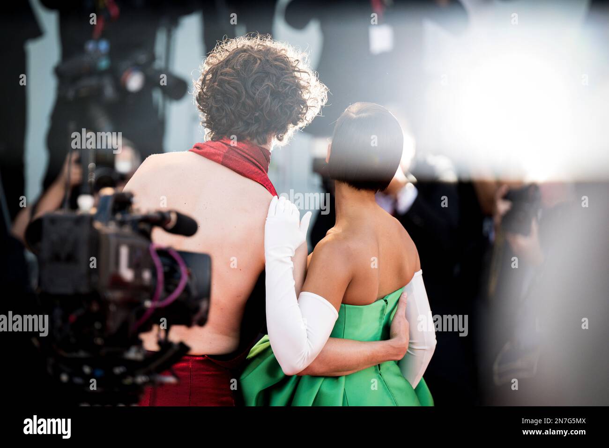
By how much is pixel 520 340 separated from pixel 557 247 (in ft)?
1.56

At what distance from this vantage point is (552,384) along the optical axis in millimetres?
2701

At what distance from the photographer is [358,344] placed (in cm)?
218

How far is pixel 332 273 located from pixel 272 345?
1.10 feet

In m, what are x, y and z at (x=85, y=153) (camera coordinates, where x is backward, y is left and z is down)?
(-2.56, 0.96, -0.31)

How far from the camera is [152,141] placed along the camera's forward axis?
8.41 ft

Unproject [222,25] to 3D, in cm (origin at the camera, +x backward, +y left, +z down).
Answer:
(-258, 36, -88)

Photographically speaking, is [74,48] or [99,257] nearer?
[99,257]

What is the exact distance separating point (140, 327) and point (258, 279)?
0.47 meters

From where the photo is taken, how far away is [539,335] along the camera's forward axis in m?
2.71

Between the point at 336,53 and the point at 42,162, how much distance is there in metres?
1.39

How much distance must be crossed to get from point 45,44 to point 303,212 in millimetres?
1370

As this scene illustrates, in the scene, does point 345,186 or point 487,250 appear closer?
point 345,186

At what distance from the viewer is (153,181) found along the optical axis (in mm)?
2197

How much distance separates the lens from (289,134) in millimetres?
2369

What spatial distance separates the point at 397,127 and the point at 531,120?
0.78 metres

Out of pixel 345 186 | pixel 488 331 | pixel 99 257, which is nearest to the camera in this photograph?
pixel 99 257

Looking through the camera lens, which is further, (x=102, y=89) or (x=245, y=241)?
(x=102, y=89)

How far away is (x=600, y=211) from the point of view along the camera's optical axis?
270 cm

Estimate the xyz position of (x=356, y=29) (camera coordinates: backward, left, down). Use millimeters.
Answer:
(-2658, -236, -889)

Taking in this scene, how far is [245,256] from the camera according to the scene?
2.19 m

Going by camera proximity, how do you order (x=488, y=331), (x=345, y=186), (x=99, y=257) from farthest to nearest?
(x=488, y=331), (x=345, y=186), (x=99, y=257)

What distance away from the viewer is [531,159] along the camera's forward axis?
266 cm
